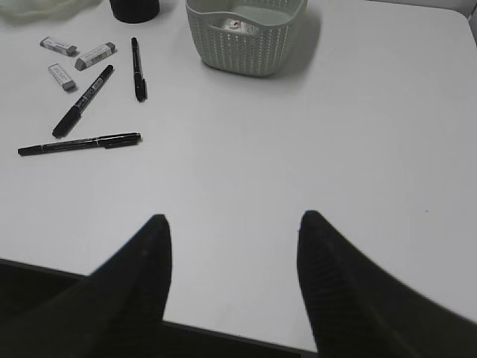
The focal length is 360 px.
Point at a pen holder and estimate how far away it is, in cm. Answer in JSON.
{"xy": [133, 15], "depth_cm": 58.7}
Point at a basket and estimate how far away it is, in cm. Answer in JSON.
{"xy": [242, 36], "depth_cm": 46.0}
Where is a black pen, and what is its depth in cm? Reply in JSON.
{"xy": [71, 117], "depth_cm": 45.4}
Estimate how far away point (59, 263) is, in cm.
34.7
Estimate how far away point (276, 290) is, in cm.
33.1
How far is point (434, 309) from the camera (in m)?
0.070
